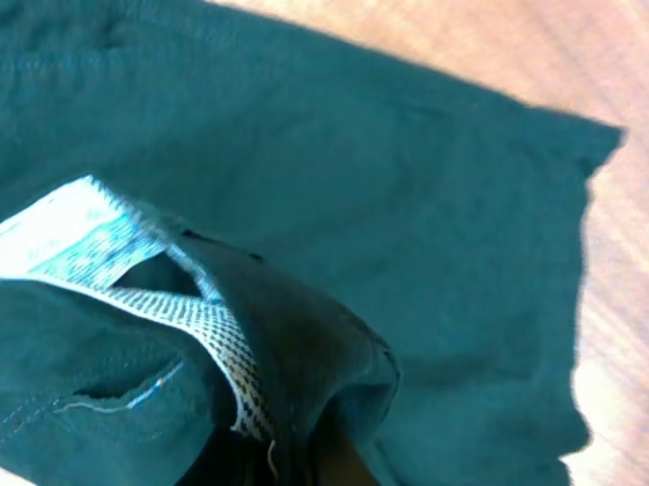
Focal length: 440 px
> Depth ordering question: the point at (95, 134) in front of the point at (572, 366) relative to the camera?
yes
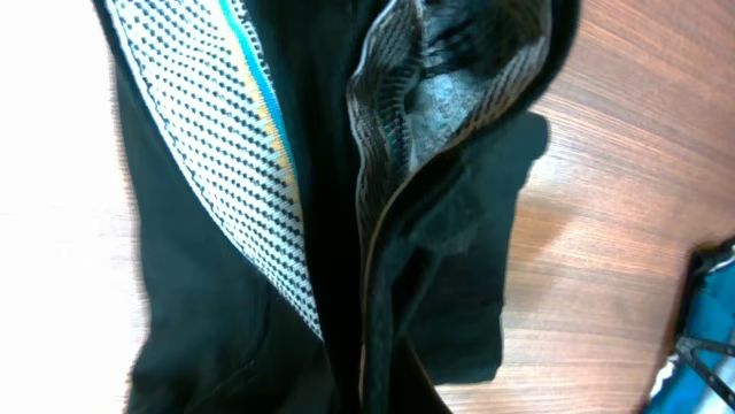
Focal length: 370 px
> Depth ordering question: the point at (702, 92) in front of the point at (555, 87) relative to the camera?
no
